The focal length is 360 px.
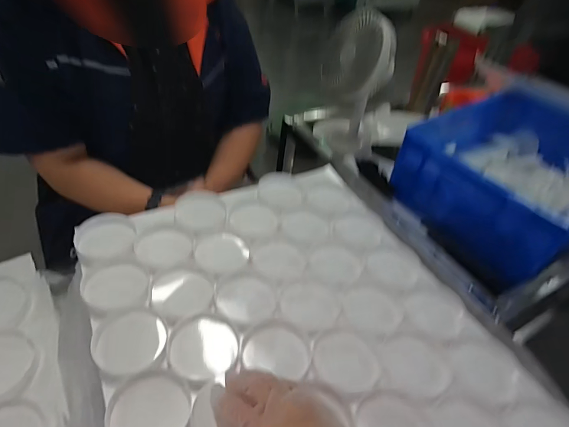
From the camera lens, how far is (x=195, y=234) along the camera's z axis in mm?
510

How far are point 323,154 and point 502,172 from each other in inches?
16.18

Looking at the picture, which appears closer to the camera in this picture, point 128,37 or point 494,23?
point 128,37

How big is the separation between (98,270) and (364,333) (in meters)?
0.335

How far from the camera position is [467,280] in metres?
0.559

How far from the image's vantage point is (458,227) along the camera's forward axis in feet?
2.088

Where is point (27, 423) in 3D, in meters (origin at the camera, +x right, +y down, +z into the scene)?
(-0.264, 0.216, 0.364)

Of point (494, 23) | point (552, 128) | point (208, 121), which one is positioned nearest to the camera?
point (208, 121)

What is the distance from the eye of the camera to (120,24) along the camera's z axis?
21.63 inches

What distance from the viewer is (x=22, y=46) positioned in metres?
0.512

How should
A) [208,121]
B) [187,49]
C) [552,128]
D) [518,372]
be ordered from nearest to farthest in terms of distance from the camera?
1. [518,372]
2. [187,49]
3. [208,121]
4. [552,128]

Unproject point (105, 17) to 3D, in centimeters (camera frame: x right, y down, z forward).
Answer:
(-27.0, -29.5, 53.8)

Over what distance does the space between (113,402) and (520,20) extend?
1.880 m

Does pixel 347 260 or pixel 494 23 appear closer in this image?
pixel 347 260

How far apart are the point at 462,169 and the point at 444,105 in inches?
19.51

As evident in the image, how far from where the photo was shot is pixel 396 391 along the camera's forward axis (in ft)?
1.284

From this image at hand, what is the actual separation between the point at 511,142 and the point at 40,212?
1.076 meters

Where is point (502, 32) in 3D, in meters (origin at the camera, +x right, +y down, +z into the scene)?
(0.867, -0.721, 1.464)

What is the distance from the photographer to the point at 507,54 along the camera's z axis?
1.570 metres

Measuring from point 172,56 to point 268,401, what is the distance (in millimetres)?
551

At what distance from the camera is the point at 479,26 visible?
4.490ft

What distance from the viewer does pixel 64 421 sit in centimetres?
38.7

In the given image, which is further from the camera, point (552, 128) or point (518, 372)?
point (552, 128)
